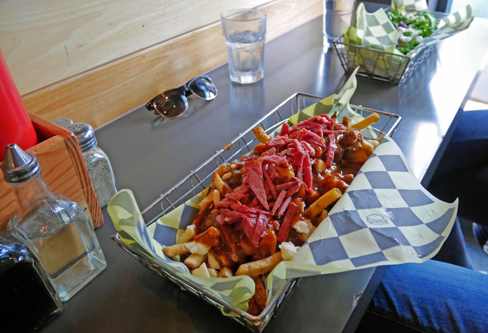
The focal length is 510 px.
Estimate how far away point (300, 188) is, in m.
0.485
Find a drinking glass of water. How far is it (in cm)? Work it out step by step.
Pixel: (245, 43)
Opposite edges: (243, 9), (248, 82)
Span in the image = sqrt((248 - 243)^2 + (82 - 9)^2) = 73 px
True span: about 11.1 cm
Depth = focal length * true span / span in the image = 510 * 11.1 / 73 = 77.5 cm
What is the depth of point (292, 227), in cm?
46.9
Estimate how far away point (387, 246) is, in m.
0.446
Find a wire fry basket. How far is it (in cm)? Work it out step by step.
Pixel: (378, 61)
Opposite edges: (337, 54), (416, 66)
Span in the image = sqrt((416 - 337)^2 + (66 - 54)^2) = 80 px
True span: about 12.3 cm
Depth = focal length * true span / span in the image = 510 * 12.3 / 80 = 78.4 cm
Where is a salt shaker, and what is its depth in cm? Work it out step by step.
Pixel: (95, 162)
Opposite edges: (79, 122), (109, 199)
Span in the image = sqrt((109 - 79)^2 + (199 - 122)^2) = 83 px
True span: about 8.6 cm
Depth = focal length * true span / span in the image = 510 * 8.6 / 83 = 52.8 cm
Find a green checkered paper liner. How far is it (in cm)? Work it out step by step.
Pixel: (336, 241)
Opposite edges: (127, 243), (456, 202)
Span in the image = sqrt((456 - 127)^2 + (243 - 202)^2) = 332 px
True span: about 30.1 cm
Depth = focal length * true span / span in the image = 510 * 30.1 / 332 = 46.2 cm
